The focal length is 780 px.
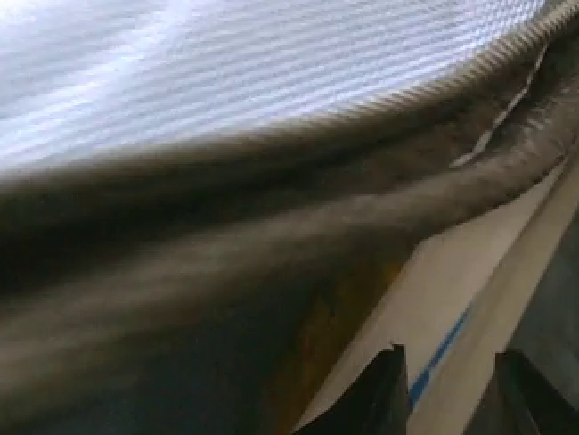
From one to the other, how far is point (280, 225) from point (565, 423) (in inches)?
1.91

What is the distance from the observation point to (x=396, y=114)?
80 millimetres

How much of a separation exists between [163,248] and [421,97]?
0.030 meters

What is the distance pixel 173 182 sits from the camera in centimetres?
7.2

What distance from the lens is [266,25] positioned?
0.082m

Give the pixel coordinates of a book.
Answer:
[478,273]

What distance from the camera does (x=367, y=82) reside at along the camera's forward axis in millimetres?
82

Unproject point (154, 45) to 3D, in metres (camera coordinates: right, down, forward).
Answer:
(-0.013, -0.017, 0.080)

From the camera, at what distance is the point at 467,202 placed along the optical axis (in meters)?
0.084

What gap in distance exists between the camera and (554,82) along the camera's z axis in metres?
0.093

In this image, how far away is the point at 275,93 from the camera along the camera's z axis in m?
0.079

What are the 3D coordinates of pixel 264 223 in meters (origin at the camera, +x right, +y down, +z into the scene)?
(-0.002, 0.001, 0.075)

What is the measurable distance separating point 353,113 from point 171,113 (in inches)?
0.69

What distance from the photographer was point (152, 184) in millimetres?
71
